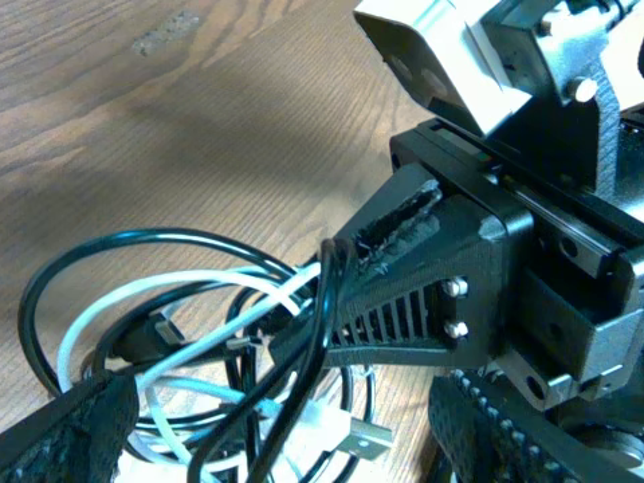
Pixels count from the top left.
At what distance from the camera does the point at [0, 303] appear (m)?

0.245 meters

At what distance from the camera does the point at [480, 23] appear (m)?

0.099 meters

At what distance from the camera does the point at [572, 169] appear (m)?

0.131 meters

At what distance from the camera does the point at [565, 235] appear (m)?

0.126 meters

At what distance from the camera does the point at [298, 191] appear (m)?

0.405 meters

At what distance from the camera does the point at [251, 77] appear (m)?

0.419 meters

